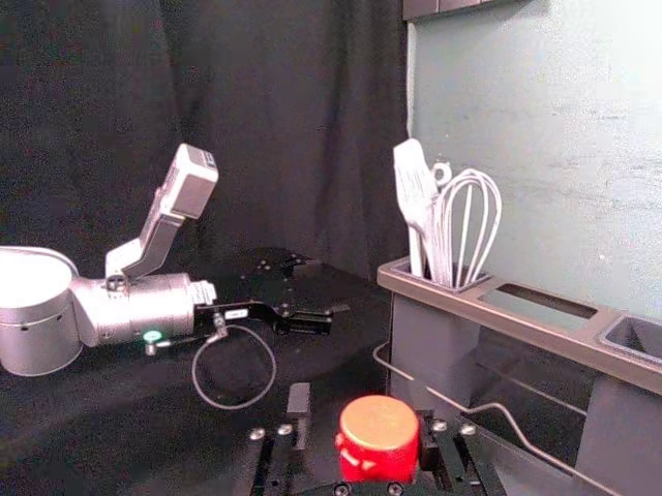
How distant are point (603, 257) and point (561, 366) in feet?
1.14

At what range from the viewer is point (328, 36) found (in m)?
0.82

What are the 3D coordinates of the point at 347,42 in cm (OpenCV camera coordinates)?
(3.5, -42.8, 84.0)

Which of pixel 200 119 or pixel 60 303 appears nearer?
pixel 60 303

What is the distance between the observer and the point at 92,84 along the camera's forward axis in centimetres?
64.9

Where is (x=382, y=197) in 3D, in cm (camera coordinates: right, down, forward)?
(12.2, -12.0, 95.4)

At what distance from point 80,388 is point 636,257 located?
0.84 meters

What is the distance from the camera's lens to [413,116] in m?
0.93

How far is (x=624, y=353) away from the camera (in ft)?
0.69

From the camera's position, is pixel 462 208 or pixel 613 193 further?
pixel 462 208

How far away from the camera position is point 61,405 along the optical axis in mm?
424

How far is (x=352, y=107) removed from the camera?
2.902 ft

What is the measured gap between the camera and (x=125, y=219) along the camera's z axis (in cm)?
73.3

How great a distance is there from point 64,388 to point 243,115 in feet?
1.82

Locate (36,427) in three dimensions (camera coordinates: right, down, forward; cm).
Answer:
(-29.1, 17.7, 40.0)

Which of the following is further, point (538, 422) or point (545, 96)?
point (545, 96)

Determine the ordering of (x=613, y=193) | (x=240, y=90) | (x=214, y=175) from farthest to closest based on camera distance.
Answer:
(x=240, y=90)
(x=613, y=193)
(x=214, y=175)

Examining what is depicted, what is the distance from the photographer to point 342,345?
1.698 ft

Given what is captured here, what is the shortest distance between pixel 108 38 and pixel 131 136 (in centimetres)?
15.2

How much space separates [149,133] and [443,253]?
0.60 metres

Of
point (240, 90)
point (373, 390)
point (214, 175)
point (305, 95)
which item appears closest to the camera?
point (214, 175)

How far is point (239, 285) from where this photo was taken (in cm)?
40.5

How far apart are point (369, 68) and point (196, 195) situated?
27.22 inches
